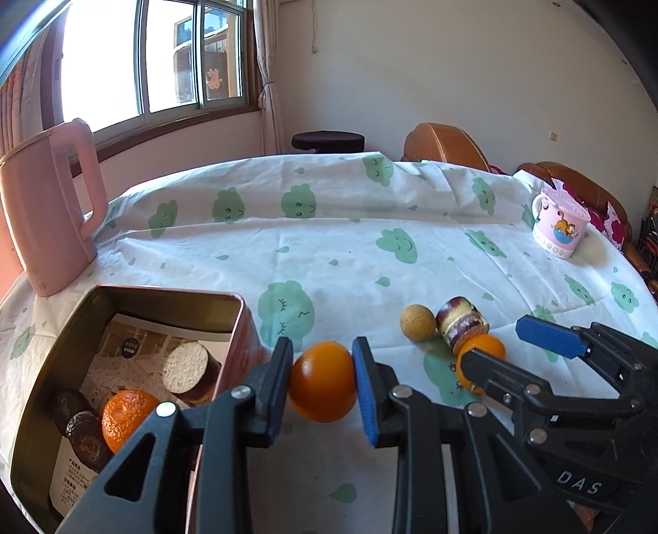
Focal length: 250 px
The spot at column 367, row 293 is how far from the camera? 0.207m
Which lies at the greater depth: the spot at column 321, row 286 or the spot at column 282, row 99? the spot at column 282, row 99
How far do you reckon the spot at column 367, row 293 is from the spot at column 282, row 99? 2.510m
